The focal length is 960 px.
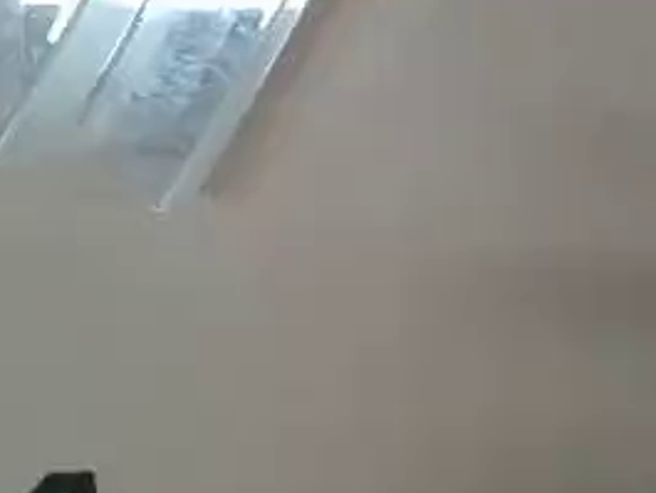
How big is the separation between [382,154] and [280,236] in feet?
0.268

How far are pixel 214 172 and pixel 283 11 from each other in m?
0.109

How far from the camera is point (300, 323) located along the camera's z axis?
2.027 ft

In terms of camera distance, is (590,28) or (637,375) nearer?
(590,28)

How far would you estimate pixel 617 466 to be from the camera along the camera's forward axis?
0.610 metres

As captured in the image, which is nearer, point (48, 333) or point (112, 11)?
point (112, 11)

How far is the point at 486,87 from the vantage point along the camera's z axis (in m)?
0.575

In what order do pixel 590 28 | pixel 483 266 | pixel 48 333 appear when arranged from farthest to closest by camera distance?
pixel 48 333 → pixel 483 266 → pixel 590 28

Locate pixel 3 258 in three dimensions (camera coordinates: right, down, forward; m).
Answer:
(-0.202, 0.007, 0.633)

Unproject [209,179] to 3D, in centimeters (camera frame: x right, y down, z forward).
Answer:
(-7.2, -4.2, 60.7)

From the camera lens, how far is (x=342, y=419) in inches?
24.66

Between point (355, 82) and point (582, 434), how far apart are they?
10.46 inches

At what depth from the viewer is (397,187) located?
0.593 meters

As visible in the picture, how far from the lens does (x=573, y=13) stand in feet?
1.837

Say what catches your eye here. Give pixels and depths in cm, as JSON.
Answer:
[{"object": "holder", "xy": [35, 3], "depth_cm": 47.3}]

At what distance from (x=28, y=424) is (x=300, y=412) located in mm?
177

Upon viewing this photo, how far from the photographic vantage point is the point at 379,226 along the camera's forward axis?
23.60 inches

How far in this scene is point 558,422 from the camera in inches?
24.00
